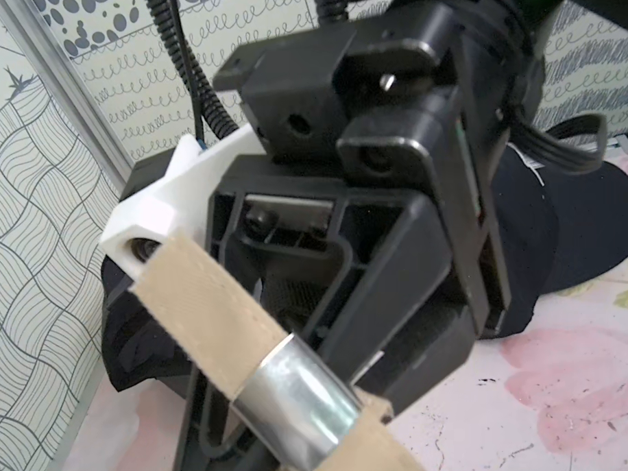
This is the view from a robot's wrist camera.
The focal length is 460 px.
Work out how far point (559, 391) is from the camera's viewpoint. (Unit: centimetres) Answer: That's 36.3 centimetres.
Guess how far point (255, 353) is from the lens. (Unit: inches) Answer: Close to 3.5 inches.
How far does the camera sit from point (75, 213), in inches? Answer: That's 23.8 inches.
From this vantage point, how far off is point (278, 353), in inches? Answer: That's 3.4 inches.
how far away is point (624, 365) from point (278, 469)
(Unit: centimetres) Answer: They're about 36.6 centimetres apart.
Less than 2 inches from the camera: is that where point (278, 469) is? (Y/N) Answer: N
